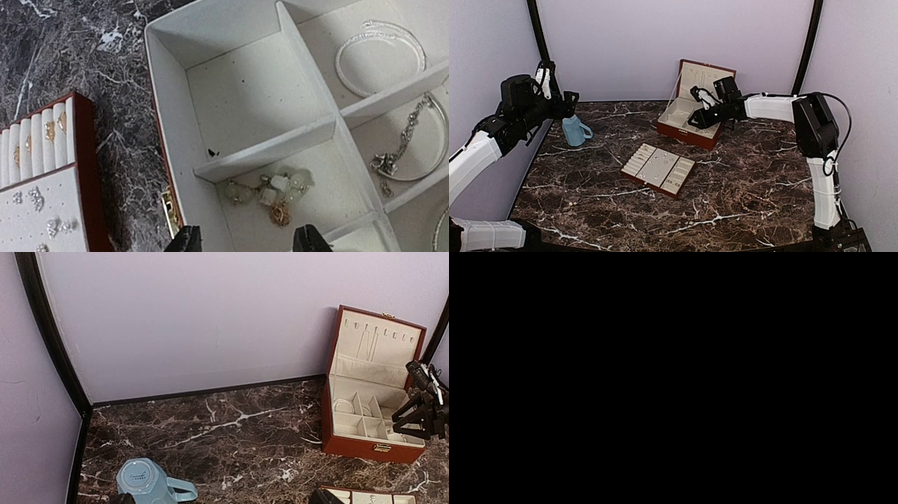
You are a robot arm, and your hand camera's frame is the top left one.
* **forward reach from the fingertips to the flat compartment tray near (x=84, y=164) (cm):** 9.0
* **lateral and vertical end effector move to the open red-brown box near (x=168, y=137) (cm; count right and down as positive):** -3.8, -0.4
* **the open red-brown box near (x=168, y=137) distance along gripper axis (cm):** 5.4
